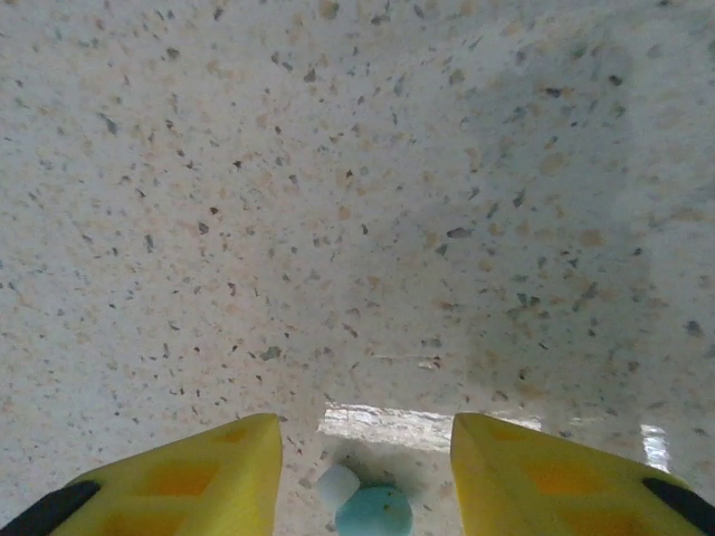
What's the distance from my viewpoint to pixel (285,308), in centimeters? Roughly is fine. I'd say 11 centimeters.
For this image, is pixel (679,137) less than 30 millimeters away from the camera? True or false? False
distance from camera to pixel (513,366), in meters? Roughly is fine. Maybe 0.10 meters.
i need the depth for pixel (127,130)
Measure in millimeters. The camera is 114 millimeters from pixel (127,130).
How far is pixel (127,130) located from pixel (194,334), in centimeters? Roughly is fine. They're about 6 centimeters apart.
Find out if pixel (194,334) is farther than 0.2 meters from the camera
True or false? False
